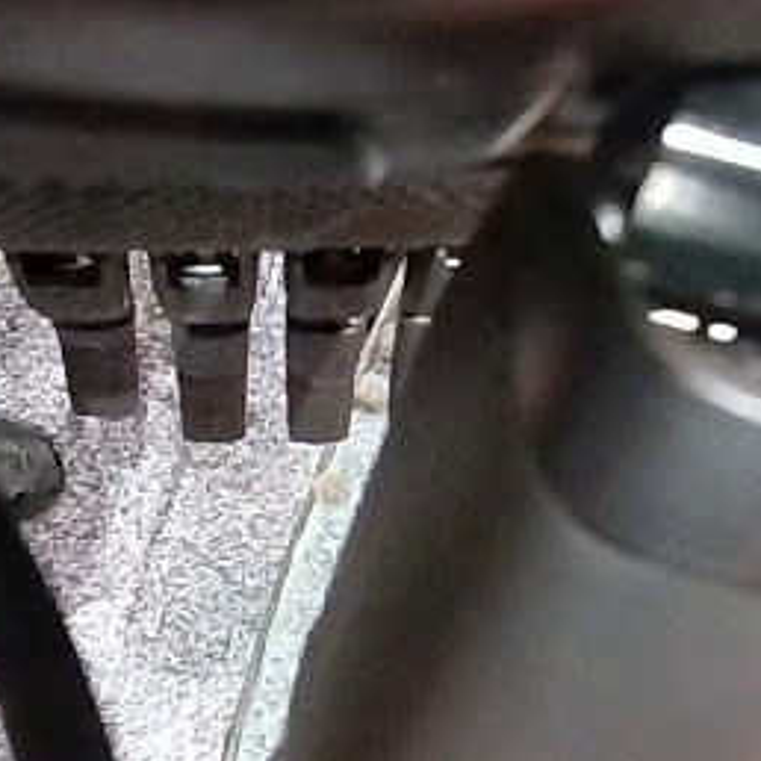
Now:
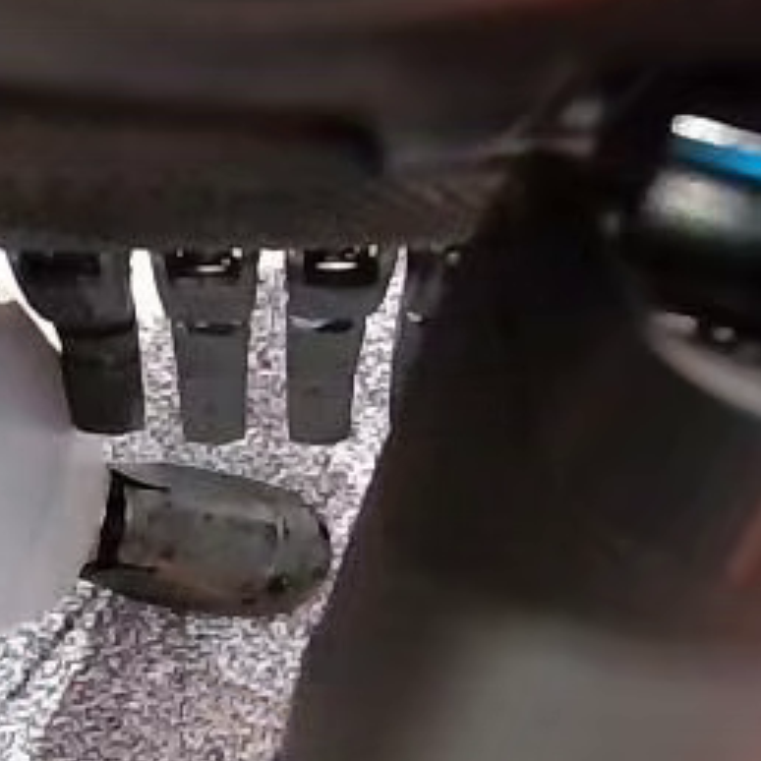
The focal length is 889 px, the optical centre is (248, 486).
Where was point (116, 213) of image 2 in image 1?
on the gripper
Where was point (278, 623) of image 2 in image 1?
out of view
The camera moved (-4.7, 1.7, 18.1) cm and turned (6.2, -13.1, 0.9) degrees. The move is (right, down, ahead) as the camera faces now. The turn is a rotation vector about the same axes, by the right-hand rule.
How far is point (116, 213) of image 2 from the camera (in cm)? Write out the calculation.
Same point in image 1: it moves with the camera, so can't triangulate
Estimated depth ≈ 7.4 cm
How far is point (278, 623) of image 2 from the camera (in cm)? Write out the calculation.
Same point in image 1: out of view, so can't triangulate
Estimated depth ≈ 45.2 cm
